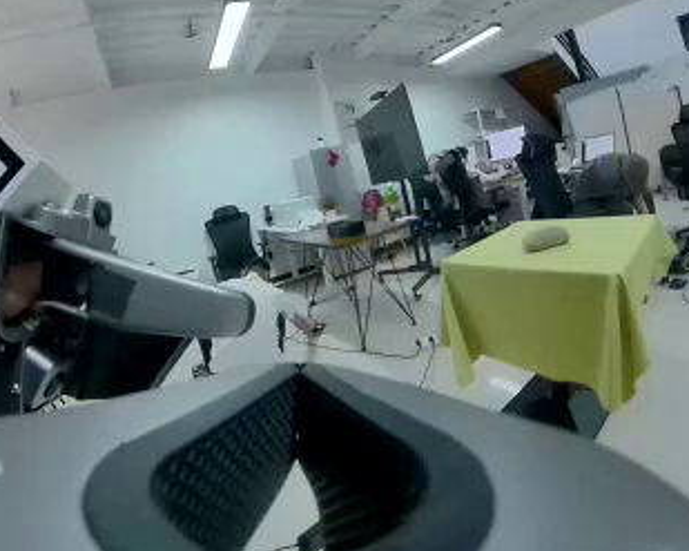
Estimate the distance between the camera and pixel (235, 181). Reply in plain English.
Seen from the camera, pixel (235, 181) lies at a depth of 3.61 m.
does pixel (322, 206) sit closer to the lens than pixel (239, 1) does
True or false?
False
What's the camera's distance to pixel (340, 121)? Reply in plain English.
The depth of pixel (340, 121) is 3.99 m.
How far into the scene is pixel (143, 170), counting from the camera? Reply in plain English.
The camera's distance to pixel (143, 170) comes out to 3.12 m.
